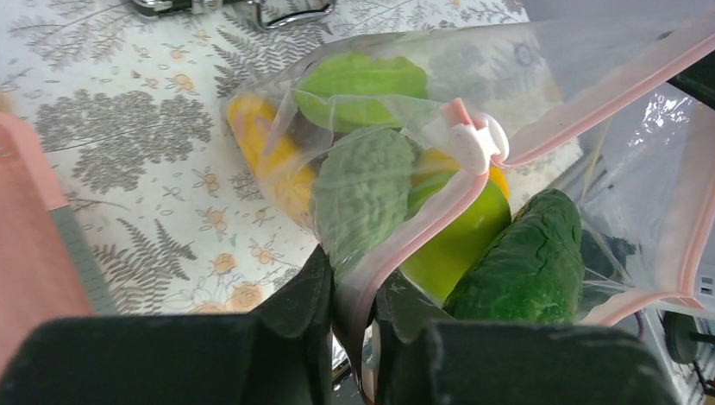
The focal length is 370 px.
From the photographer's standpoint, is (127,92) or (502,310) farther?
(127,92)

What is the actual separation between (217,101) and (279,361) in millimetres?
359

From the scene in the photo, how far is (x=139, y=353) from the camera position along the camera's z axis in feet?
0.104

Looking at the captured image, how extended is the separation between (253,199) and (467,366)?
13.97 inches

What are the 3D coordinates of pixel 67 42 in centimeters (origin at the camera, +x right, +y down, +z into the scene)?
(-24.1, -13.3, 30.8)

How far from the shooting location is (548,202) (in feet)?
0.545

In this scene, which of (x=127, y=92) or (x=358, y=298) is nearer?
(x=358, y=298)

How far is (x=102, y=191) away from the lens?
30.8 cm

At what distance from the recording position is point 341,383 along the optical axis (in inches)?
15.35

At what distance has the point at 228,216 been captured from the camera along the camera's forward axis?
0.354 metres

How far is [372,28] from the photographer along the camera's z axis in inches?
18.00

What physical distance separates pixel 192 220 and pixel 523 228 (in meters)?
0.290

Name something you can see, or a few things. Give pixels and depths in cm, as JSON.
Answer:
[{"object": "pink zipper strip", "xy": [423, 224], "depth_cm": 10.5}, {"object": "white slider", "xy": [476, 143], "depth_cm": 10.5}, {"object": "long green cucumber", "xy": [526, 258], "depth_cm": 13.2}]

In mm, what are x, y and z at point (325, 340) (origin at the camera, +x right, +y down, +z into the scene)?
(-7, 32, 85)

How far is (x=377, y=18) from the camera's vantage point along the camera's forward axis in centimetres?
46.2

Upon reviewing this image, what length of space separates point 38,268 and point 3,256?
0.074 feet

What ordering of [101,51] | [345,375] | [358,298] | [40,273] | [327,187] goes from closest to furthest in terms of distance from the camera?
[358,298] < [327,187] < [40,273] < [101,51] < [345,375]

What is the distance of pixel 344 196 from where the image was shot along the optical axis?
0.130 metres
